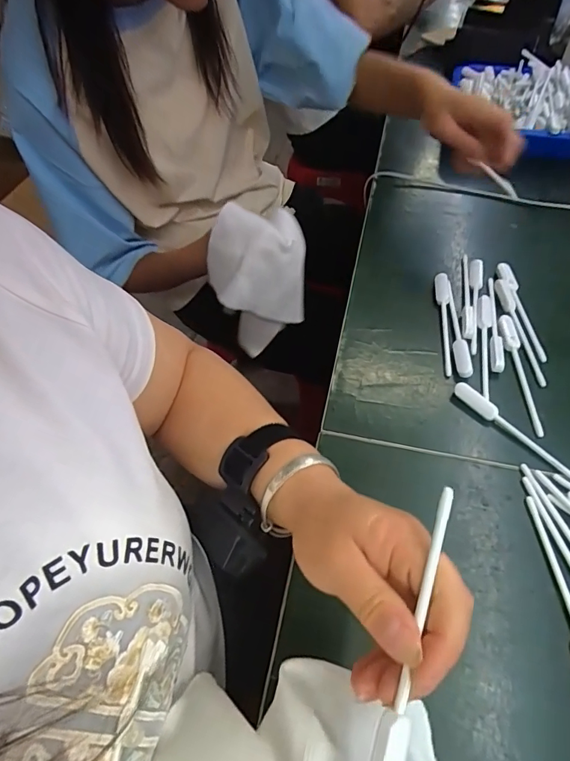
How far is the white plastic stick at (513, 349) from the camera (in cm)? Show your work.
Edge pixels: (504, 314), (539, 438)
Actual span: about 12.6 cm
Span in the image = sqrt((539 - 504)^2 + (438 - 314)^2) = 129 px
Focal length: about 450 px
Depth = focal length * actual span / span in the image = 450 * 12.6 / 129 = 44.0 cm
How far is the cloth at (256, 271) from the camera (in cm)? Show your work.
Edge pixels: (257, 214), (253, 358)
Actual span: about 19.6 cm
Span in the image = sqrt((257 - 253)^2 + (358 - 214)^2) = 144 px
Depth = focal length * actual span / span in the image = 450 * 19.6 / 144 = 61.2 cm
